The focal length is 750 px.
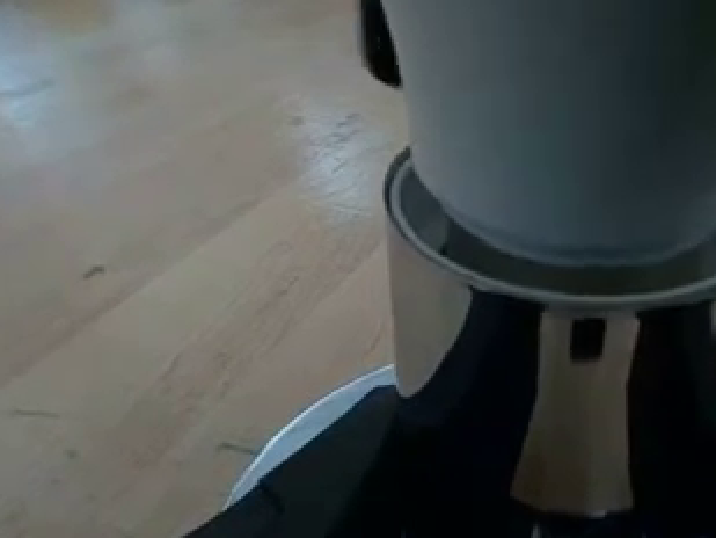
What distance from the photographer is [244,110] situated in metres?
0.31

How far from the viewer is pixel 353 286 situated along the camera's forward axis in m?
0.21

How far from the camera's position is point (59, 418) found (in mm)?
170

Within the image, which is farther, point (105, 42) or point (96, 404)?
point (105, 42)

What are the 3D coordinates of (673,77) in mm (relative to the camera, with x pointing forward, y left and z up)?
(56, -25, 15)

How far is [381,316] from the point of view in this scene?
0.20 metres

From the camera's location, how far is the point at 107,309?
0.660ft

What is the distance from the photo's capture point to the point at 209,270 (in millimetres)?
215

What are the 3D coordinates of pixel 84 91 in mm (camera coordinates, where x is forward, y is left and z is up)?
(322, 107, 71)

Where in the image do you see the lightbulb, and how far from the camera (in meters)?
(601, 42), 0.055 meters

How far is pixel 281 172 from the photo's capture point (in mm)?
263

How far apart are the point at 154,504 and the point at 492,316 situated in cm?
10.0

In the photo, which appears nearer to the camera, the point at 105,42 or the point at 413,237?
the point at 413,237

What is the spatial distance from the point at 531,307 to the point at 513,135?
0.67 inches

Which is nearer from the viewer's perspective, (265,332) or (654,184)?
(654,184)

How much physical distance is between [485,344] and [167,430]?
0.11 metres

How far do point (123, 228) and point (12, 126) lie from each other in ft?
0.31

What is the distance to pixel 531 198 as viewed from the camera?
0.07 meters
